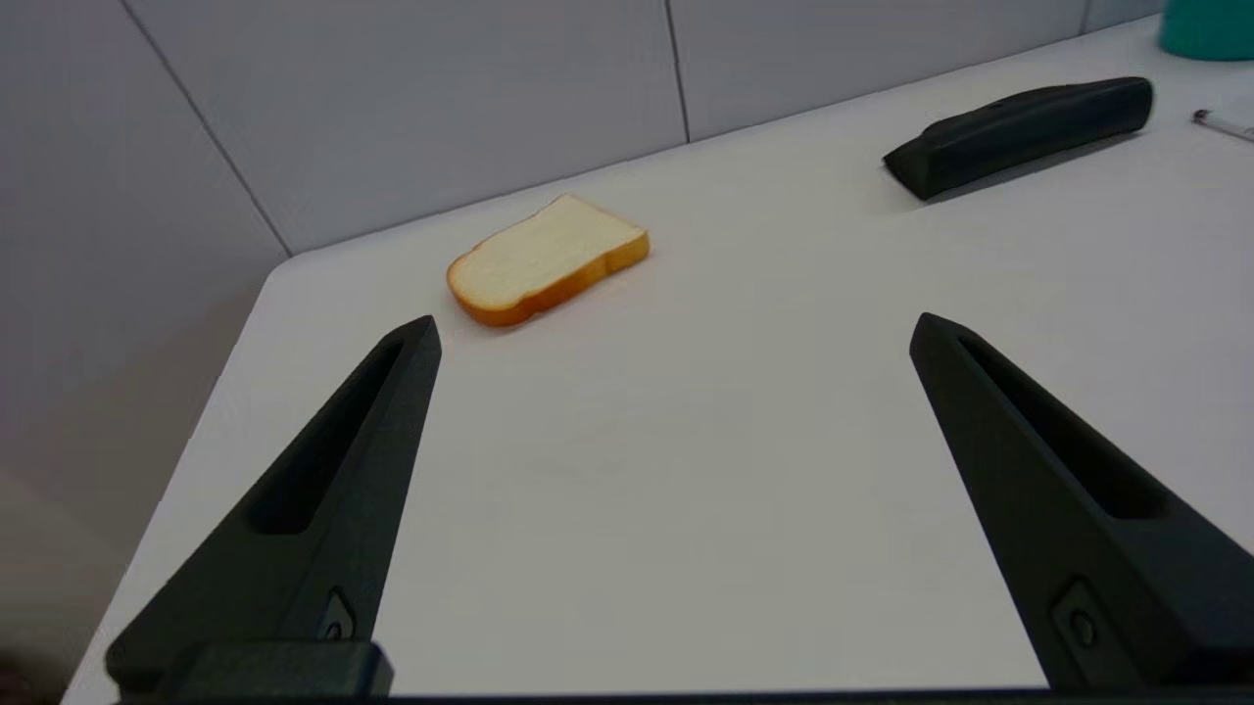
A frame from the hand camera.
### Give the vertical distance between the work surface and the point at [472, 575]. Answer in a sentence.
Its height is 0.000 meters.

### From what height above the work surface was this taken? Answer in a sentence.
The camera is at 0.253 meters.

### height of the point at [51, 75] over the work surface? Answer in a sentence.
Its height is 0.192 meters.

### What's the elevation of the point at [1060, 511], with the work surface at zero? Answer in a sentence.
Its height is 0.177 meters.

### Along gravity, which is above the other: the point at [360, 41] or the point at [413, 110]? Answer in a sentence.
It's the point at [360, 41].

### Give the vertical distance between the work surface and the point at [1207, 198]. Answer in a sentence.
Its height is 0.000 meters.

